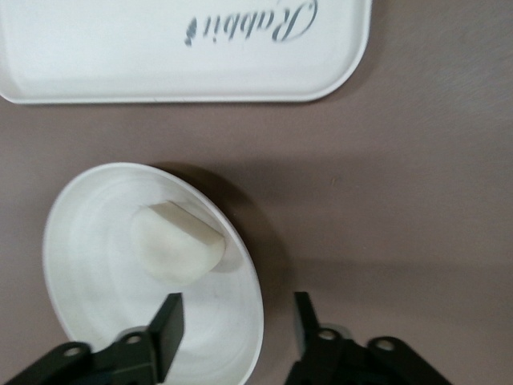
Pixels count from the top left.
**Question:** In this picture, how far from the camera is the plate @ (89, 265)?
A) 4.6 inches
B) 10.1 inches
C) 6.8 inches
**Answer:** B)

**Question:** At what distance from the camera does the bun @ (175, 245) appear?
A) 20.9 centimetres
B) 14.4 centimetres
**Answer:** A)

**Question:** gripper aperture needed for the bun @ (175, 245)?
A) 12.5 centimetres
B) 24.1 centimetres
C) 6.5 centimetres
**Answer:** C)

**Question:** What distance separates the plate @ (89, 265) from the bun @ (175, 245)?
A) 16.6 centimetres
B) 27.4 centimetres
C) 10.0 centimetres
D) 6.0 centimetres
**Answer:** C)

